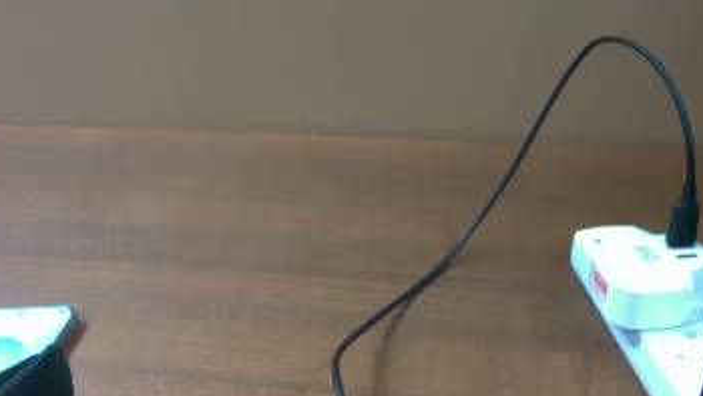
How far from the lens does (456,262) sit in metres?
0.439

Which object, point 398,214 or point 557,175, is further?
point 557,175

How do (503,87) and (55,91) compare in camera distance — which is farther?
(55,91)

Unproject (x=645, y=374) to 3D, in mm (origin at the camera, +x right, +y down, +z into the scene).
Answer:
(149, 89, 329)

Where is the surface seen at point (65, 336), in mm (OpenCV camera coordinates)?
(-164, 79, 389)

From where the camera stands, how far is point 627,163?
0.552 metres

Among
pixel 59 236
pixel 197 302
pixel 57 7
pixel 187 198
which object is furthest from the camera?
pixel 57 7

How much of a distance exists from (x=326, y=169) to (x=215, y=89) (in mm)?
155

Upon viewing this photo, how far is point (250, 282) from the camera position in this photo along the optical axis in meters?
0.431

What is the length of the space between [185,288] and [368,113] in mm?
269

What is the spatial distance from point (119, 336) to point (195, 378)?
63 millimetres

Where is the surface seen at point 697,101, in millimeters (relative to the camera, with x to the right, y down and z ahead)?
(311, -86, 562)

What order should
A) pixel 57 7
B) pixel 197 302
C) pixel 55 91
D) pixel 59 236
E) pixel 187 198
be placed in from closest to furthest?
1. pixel 197 302
2. pixel 59 236
3. pixel 187 198
4. pixel 57 7
5. pixel 55 91

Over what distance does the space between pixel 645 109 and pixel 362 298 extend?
339 millimetres

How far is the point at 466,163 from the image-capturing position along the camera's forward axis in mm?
566

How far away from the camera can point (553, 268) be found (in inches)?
16.82

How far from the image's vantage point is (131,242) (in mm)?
479

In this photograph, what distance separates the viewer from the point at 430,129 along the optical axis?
62.1 cm

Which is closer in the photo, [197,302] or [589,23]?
[197,302]

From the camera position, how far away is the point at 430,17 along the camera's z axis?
56.8 centimetres

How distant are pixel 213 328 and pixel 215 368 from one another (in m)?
0.033

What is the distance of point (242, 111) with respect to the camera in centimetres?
64.7

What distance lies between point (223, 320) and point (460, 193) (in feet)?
0.711
